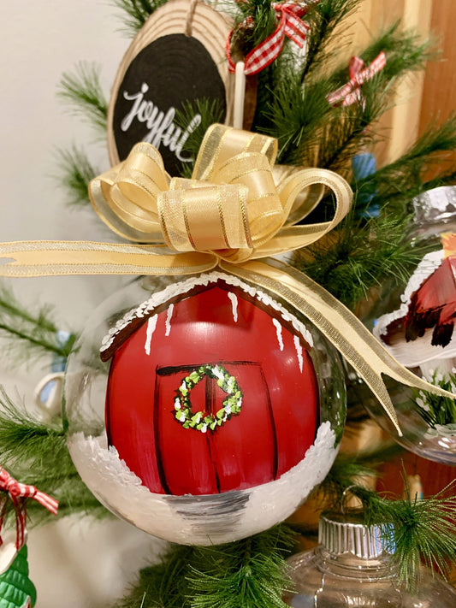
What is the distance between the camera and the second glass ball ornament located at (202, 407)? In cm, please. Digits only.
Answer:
25.1
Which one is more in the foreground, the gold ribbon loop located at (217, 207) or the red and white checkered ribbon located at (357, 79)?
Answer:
gold ribbon loop
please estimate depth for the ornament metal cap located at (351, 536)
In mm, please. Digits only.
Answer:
300
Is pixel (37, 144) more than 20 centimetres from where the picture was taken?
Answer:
Yes.
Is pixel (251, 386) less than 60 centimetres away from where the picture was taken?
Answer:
Yes.
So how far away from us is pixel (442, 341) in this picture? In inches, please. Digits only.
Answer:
10.8
